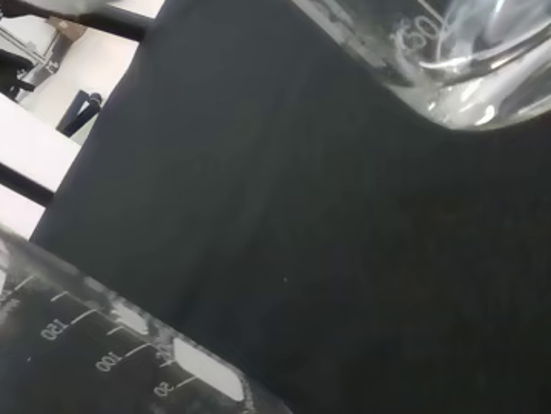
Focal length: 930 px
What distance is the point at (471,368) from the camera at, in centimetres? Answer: 19.7
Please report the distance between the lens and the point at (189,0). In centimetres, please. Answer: 59.0
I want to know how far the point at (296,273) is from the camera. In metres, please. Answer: 0.277
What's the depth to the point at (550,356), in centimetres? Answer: 18.2
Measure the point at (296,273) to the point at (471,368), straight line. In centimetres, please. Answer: 8.8
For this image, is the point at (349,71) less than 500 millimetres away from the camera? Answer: Yes.
